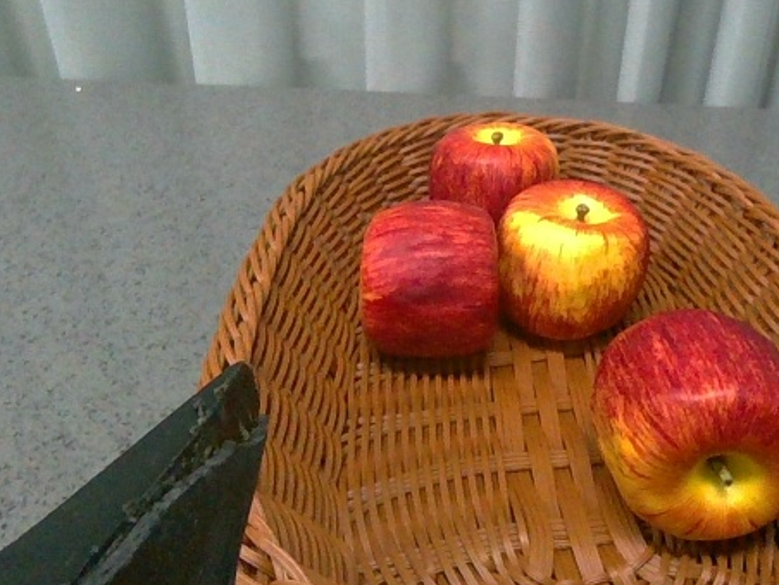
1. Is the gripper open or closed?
It looks closed or nearly closed
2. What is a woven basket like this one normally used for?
Holding or carrying things
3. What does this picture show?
A woven basket holding four red and yellow apples sits on a speckled grey surface in front of a pale curtain-like backdrop, with dark gripper jaws at the lower left.
4. Am I, at my fingertips, closer than 18in to the apple basket near (316, 301)? True or false?
true
